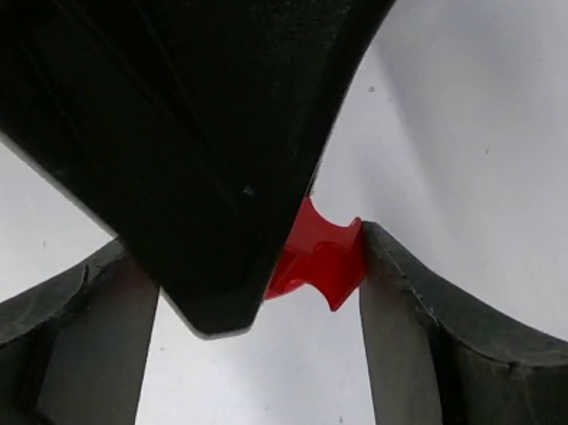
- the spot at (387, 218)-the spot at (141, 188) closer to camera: the spot at (141, 188)
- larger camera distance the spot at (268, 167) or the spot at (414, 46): the spot at (414, 46)
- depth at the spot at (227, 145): 3.5 inches
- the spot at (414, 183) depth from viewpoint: 11.3 inches
